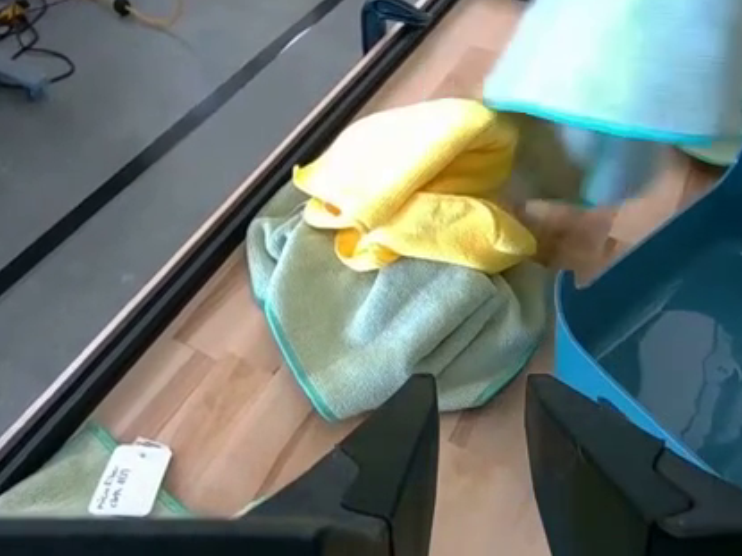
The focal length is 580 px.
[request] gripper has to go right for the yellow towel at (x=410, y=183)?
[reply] no
